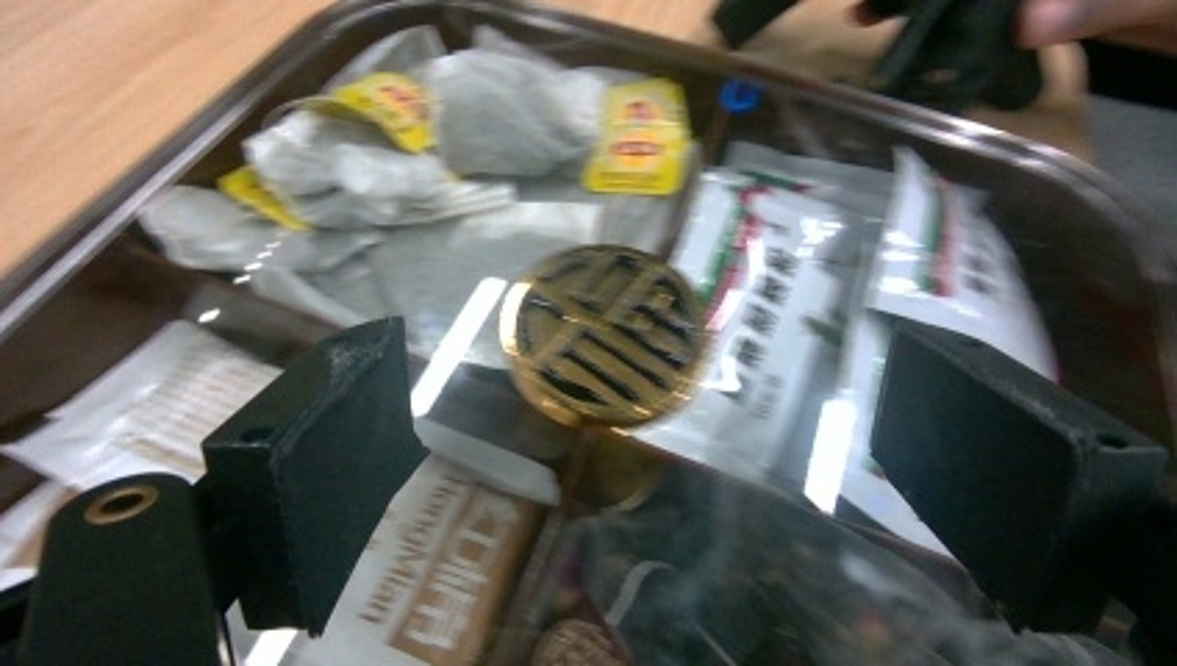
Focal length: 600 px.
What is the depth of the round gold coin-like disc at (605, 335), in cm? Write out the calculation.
True size ≈ 3.2 cm
Opposite edges: (501, 335), (703, 335)
Size in the image = 703 - 501 = 202 px
Depth = focal length · true size / size in the image = 600 · 3.2 / 202 = 9.5 cm
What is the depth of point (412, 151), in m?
0.169
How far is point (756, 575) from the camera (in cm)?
11.7
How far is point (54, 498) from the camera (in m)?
0.135
